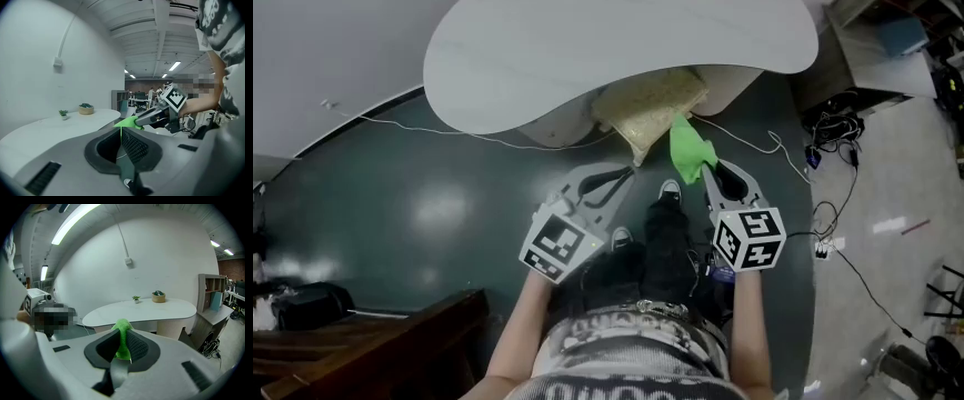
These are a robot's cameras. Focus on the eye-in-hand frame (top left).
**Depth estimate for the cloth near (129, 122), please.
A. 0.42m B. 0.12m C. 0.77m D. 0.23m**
D

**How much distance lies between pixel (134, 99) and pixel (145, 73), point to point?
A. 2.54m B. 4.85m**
A

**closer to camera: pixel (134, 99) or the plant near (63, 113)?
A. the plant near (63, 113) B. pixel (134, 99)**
A

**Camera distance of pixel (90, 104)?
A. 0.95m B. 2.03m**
A

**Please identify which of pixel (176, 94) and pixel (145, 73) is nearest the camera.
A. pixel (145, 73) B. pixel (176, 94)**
B

